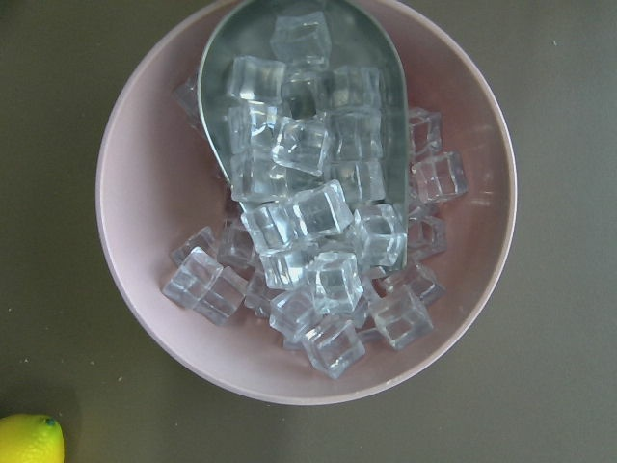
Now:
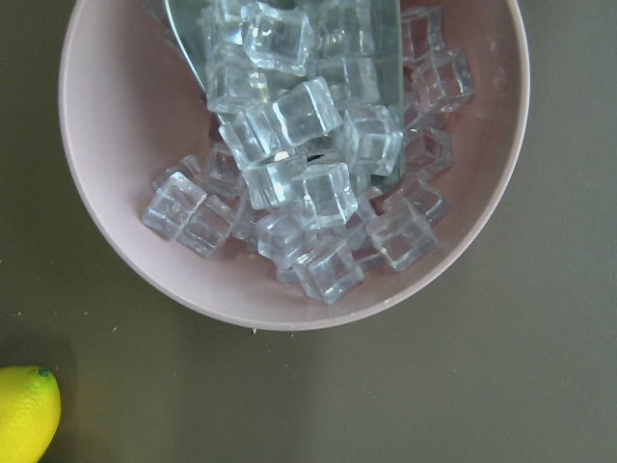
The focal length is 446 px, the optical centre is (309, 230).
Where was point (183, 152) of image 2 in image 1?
[200, 224]
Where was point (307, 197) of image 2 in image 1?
[318, 283]
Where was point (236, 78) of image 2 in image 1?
[259, 171]
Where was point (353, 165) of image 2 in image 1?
[362, 258]
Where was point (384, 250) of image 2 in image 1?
[384, 329]
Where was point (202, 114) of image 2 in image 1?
[219, 188]
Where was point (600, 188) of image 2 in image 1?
[574, 267]
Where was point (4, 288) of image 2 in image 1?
[12, 335]
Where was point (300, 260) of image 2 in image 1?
[308, 336]
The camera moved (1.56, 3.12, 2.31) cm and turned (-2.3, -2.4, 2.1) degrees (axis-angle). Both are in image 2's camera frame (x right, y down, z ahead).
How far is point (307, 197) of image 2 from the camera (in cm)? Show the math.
In image 1: (318, 283)
Lens distortion: small
Without the rotation = (318, 283) rotated by (2.3, 2.4, -2.1) degrees = (338, 264)
Parallax in y = 264 - 197 = 67 px
Pixels from centre = 264 - 230 = 34 px
Depth = (focal length × move down - pixels from centre × move ahead) / parallax = (446 × 3.12 - 34 × 2.31) / 67 = (1391.52 - 78.54) / 67 = 1312.98 / 67 = 19.6 cm
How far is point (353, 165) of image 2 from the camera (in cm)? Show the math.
In image 1: (362, 258)
Lens distortion: small
Without the rotation = (362, 258) rotated by (2.3, 2.4, -2.1) degrees = (382, 238)
Parallax in y = 238 - 165 = 73 px
Pixels from centre = 238 - 230 = 8 px
Depth = (focal length × move down - pixels from centre × move ahead) / parallax = (446 × 3.12 - 8 × 2.31) / 73 = (1391.52 - 18.48) / 73 = 1373.04 / 73 = 18.8 cm
